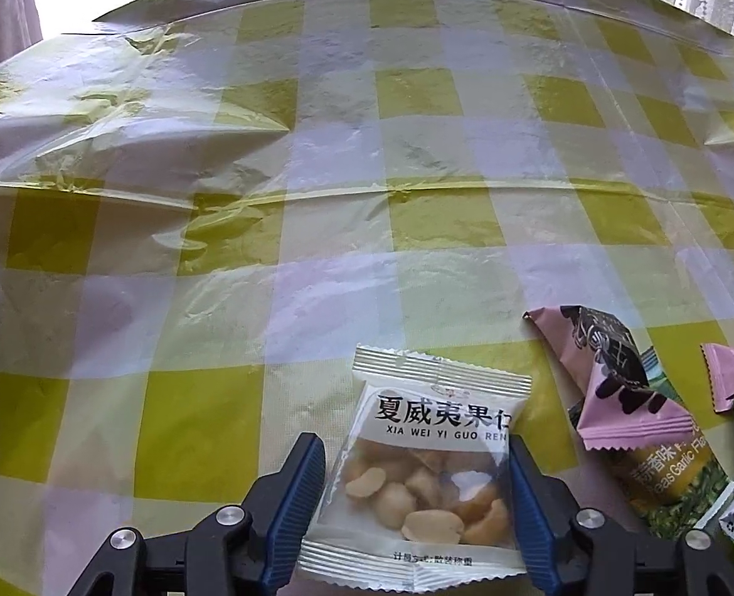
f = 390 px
Estimate the camera's range to point (264,293).

17.3 centimetres.

How far does point (576,454) sit from point (423,263)?

10.6 centimetres.

Kindly provide the distance between point (632,515) and point (264,293).

17.7 centimetres.

Need depth of point (423,263) from the camera.

17.7 centimetres.

Work out how far point (707,426) is from point (412,319).

14.1 centimetres.

Is point (412,319) less than 9.4 centimetres out from the lens?

No.

what is distance of point (576,454) to the camera

11.4 centimetres.

How far away from the viewer does point (707,426) sit?

11.0 centimetres.

